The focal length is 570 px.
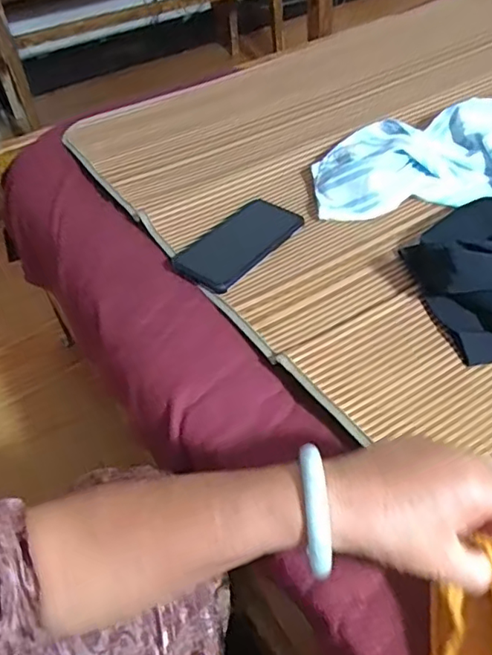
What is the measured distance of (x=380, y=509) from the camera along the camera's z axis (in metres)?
0.325

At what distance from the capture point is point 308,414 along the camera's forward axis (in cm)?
51.7

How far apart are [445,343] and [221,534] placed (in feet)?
1.002

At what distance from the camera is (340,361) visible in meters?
0.546

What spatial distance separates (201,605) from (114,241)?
44.2 centimetres

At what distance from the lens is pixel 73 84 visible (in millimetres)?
2134

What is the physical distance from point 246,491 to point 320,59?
0.878 meters

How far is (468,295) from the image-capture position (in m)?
0.532

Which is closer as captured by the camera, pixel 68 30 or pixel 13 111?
pixel 68 30

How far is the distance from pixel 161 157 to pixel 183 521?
594mm

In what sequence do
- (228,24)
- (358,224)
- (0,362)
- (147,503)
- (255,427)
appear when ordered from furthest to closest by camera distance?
(228,24) → (0,362) → (358,224) → (255,427) → (147,503)

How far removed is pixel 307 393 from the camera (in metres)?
0.521

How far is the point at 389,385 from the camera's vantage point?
0.530m

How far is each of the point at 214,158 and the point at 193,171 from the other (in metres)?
0.043

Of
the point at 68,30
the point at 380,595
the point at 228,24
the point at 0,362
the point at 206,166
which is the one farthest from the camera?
the point at 228,24

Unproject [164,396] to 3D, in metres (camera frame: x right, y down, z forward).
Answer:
(-0.077, 0.066, 0.547)

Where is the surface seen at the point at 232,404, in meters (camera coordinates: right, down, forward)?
(-0.012, 0.071, 0.534)

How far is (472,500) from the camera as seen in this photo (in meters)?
0.331

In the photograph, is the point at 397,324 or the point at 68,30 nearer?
the point at 397,324

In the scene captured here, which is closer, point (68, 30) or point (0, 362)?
point (0, 362)

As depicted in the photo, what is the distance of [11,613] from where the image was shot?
331 mm

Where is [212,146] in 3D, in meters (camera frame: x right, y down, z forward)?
(-0.050, -0.268, 0.832)

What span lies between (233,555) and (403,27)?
103.9 centimetres
